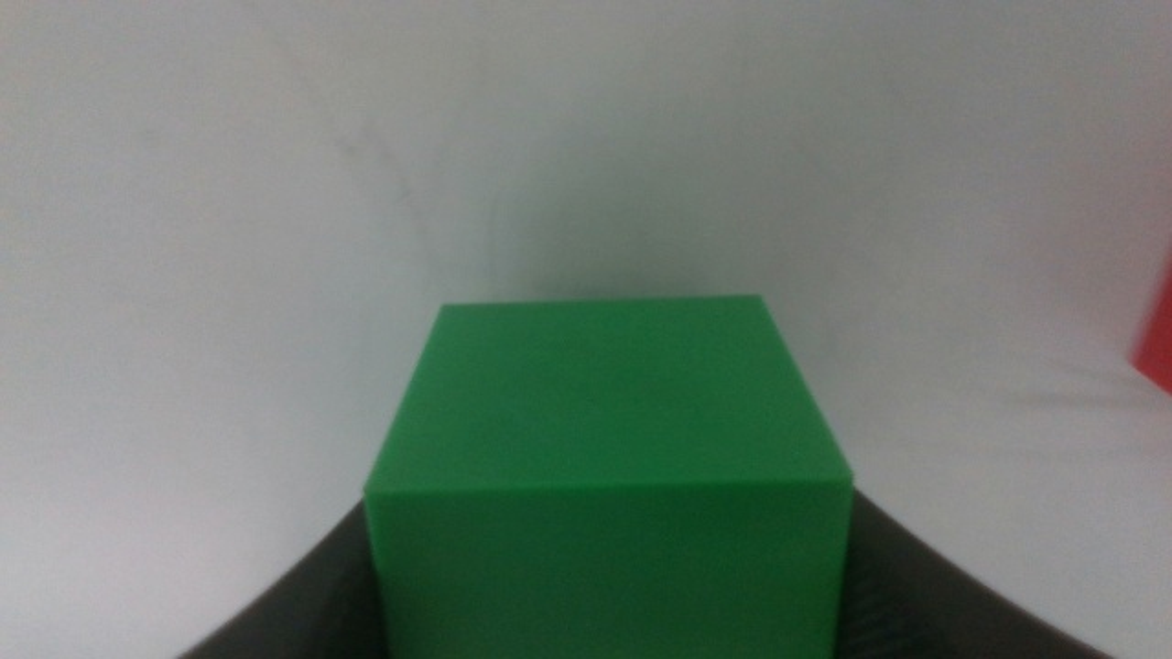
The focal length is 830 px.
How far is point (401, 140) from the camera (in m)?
0.135
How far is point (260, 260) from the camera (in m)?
0.143
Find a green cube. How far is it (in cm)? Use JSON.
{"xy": [608, 486], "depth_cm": 8.1}
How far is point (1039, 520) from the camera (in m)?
0.164
